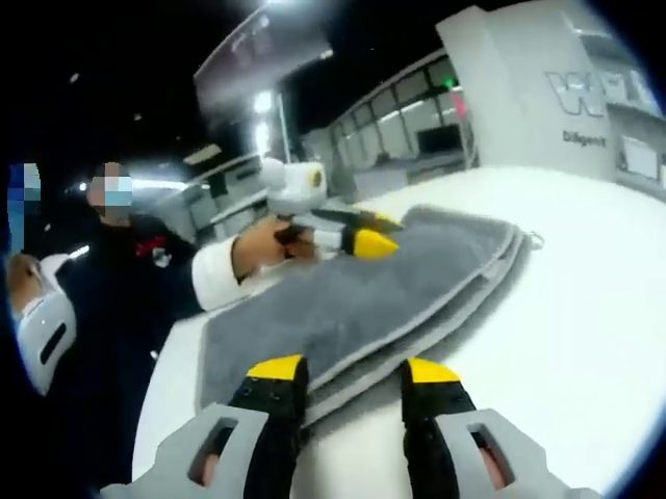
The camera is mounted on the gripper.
farther target (pixel (213, 368), pixel (331, 404)): Pixel (213, 368).
farther target (pixel (316, 190), pixel (231, 214)): Pixel (231, 214).
pixel (189, 288) camera distance: 291mm.
pixel (306, 218) camera depth: 280mm.
sensor-to-pixel (218, 261) distance: 303mm.
estimated 3D distance, pixel (231, 214) to pixel (213, 368): 454mm.
spatial distance pixel (316, 190) to pixel (189, 288): 255mm.
